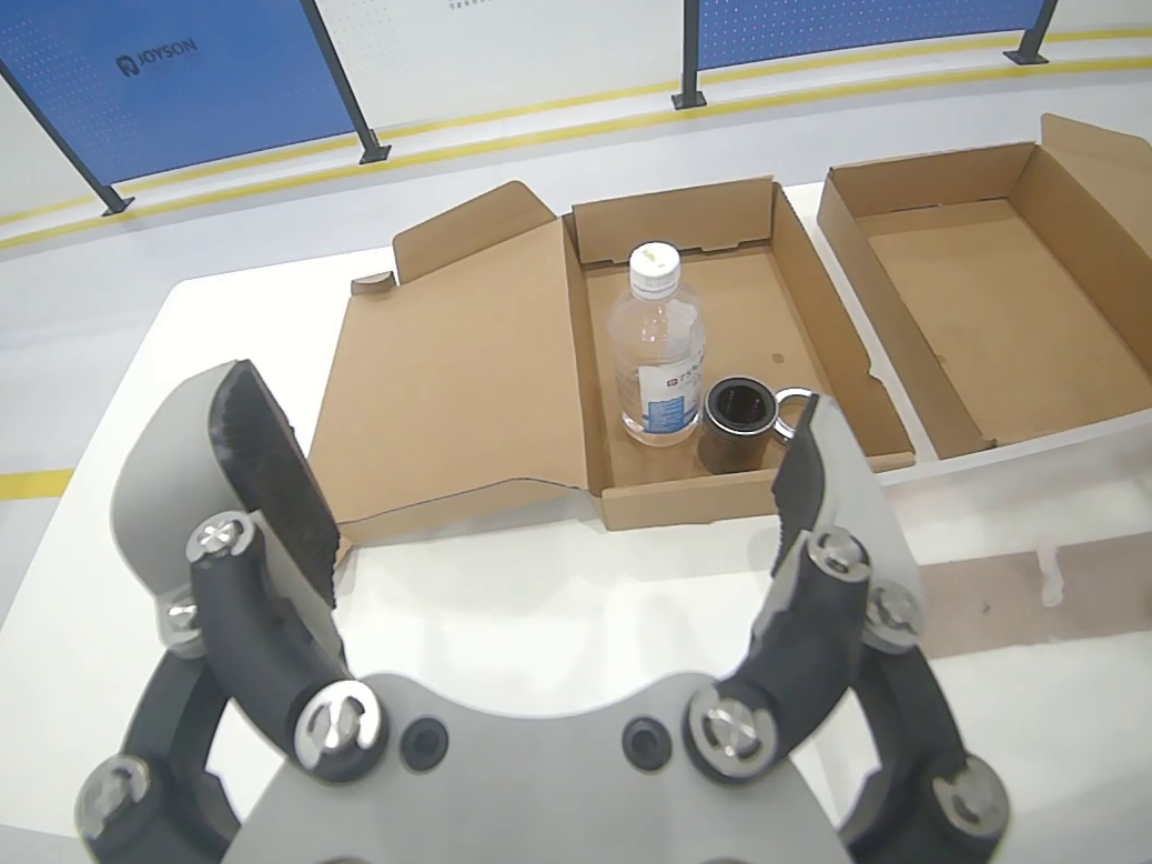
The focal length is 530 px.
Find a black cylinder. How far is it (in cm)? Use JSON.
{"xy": [737, 423], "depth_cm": 38.1}
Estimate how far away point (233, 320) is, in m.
0.649
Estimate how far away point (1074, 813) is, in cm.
25.8
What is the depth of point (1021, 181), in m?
0.520
